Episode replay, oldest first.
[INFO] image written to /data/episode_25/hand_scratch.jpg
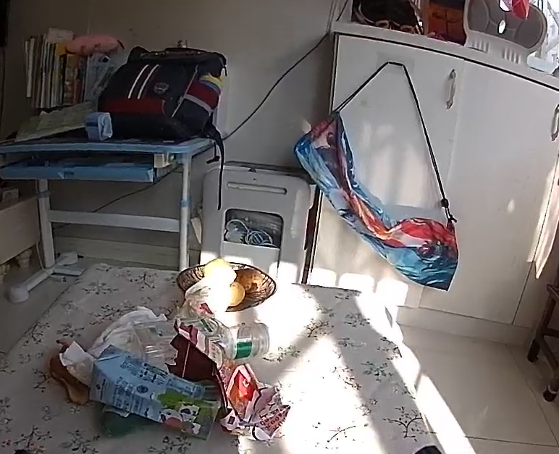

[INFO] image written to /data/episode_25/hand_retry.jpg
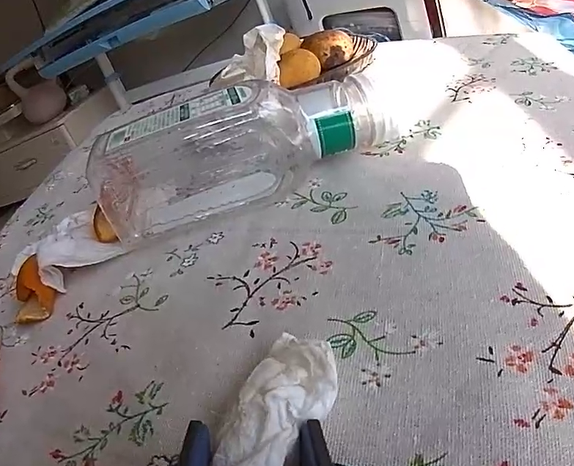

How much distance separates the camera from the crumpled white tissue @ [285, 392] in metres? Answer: 0.12m
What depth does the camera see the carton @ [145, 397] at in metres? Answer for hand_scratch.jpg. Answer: 0.36m
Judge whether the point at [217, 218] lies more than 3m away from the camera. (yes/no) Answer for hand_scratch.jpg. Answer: No
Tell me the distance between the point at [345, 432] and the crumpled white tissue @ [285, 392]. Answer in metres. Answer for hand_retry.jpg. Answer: 0.02m
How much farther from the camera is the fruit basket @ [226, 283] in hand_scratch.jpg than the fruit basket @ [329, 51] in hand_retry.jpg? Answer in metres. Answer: 0.24m
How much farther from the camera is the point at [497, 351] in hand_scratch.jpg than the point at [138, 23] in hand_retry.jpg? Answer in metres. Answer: 0.49m
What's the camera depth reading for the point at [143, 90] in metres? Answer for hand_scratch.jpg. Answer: 1.21m
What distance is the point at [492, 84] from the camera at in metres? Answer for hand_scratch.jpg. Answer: 1.29m
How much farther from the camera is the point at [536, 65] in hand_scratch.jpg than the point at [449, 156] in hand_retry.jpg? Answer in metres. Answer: 1.27m
